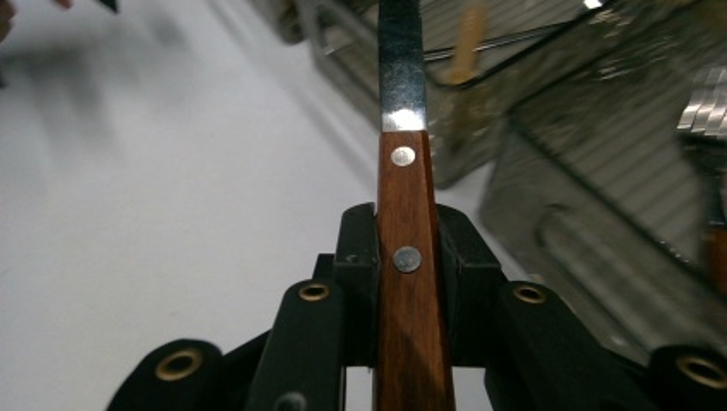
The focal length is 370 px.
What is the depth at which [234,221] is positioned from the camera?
0.713 ft

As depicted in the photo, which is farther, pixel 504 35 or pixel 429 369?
pixel 504 35

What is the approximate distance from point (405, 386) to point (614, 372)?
3.4 centimetres

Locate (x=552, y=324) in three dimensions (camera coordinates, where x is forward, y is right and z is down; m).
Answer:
(0.060, 0.031, 0.019)

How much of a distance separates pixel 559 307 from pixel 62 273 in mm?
255

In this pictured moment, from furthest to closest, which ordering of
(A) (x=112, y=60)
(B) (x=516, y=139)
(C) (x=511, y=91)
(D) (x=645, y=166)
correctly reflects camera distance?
(A) (x=112, y=60)
(D) (x=645, y=166)
(C) (x=511, y=91)
(B) (x=516, y=139)

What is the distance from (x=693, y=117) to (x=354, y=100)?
20.4cm

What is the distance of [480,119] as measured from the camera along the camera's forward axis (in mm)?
176

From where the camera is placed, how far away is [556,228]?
145 mm

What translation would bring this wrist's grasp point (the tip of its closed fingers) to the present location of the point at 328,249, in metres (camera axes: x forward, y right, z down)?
(0.089, -0.028, 0.017)

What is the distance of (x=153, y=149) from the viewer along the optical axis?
25.5cm

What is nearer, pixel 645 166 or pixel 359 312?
pixel 359 312

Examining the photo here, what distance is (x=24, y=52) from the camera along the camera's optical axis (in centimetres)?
33.3

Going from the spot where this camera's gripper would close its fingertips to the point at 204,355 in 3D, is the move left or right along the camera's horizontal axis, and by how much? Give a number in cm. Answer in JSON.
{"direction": "left", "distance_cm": 3.3}

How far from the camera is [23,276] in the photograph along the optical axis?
21.4 cm

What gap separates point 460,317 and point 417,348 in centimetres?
1.0

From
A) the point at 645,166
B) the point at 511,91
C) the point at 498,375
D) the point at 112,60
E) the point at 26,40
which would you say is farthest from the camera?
the point at 26,40

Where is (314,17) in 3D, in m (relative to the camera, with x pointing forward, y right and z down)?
(0.225, -0.029, -0.114)

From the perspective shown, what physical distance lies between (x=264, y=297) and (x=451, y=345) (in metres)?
0.138

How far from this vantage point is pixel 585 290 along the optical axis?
0.149 meters

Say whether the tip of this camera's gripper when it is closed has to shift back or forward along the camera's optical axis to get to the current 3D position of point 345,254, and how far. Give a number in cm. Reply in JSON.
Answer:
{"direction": "back", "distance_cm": 3.5}

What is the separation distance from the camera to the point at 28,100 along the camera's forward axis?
0.977 ft

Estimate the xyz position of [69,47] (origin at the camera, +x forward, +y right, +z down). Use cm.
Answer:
(33.1, -26.3, -14.2)

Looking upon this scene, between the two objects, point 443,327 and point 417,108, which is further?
point 417,108

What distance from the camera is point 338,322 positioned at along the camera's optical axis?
6.2 cm

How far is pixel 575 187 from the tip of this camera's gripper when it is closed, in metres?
0.064

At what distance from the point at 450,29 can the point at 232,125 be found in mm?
179
